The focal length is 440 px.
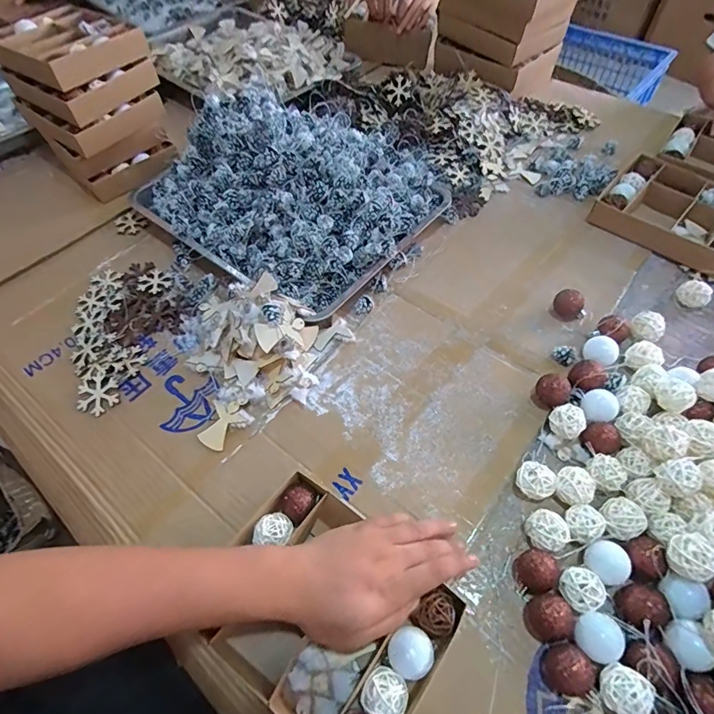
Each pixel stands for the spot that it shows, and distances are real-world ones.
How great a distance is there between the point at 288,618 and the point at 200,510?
0.182 meters

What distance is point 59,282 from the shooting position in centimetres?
69.6

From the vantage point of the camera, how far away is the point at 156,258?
708 mm

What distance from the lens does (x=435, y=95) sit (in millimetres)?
839

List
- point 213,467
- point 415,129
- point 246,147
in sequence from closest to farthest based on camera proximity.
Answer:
point 213,467 → point 246,147 → point 415,129

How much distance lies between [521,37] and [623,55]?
128.7 cm

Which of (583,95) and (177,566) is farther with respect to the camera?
(583,95)

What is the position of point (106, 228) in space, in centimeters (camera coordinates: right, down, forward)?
(-42.7, -21.9, 75.4)

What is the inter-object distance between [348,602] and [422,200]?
56.2 centimetres

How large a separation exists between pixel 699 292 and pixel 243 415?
617 millimetres

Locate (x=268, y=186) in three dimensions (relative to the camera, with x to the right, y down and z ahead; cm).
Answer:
(-12.8, -24.7, 63.9)

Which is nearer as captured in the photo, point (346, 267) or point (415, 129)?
point (346, 267)

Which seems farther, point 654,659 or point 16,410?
point 16,410

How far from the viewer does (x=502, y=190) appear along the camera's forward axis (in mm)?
758

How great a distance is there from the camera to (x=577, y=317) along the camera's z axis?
59.6 cm

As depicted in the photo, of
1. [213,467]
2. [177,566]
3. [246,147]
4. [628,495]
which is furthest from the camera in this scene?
[246,147]

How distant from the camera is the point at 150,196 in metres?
0.728

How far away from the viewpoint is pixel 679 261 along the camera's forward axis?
2.130 ft

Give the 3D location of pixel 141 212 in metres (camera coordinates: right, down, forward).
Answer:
(-0.361, -0.242, 0.741)

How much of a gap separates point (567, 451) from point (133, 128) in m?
0.818

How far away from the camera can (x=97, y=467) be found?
1.738 ft

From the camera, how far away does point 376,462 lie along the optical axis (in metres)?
0.505

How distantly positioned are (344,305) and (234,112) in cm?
34.7
